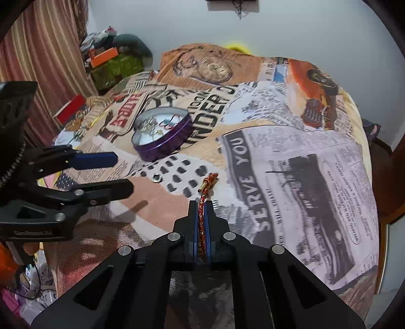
Q: What is the Euclidean distance between the newspaper-print blanket at [291, 157] and the heart-shaped purple tin at [165, 150]?
a) 35.6 cm b) 25.2 cm c) 50.4 cm d) 17.8 cm
A: d) 17.8 cm
Q: What is the Euclidean distance between the point at [90, 225] and the red box at [69, 107]?
a) 437.5 cm b) 121.9 cm c) 64.4 cm d) 230.9 cm
A: b) 121.9 cm
Q: What is the Euclidean distance between the point at [236, 65] and the point at [279, 228]?
a) 61.2 cm b) 25.2 cm c) 95.4 cm d) 39.2 cm
A: a) 61.2 cm
Q: What is the Euclidean distance between the point at [101, 80] and the point at [313, 99]?
a) 180.8 cm b) 105.5 cm
A: a) 180.8 cm
